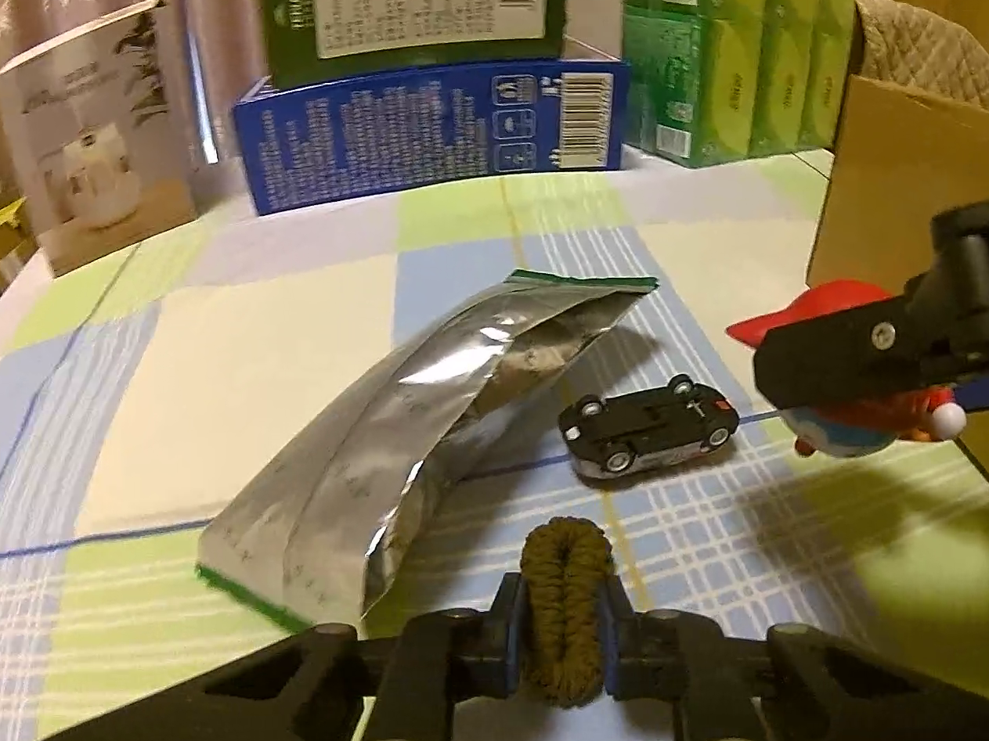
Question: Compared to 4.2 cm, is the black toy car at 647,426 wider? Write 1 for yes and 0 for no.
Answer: 0

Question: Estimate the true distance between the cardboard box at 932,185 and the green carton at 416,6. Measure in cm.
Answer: 32.1 cm

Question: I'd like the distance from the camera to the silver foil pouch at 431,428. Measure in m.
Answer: 0.157 m

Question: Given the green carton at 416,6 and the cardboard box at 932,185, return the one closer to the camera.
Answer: the cardboard box

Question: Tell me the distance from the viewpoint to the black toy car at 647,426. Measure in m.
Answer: 0.205 m

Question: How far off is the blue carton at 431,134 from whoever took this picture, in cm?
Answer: 35.9 cm

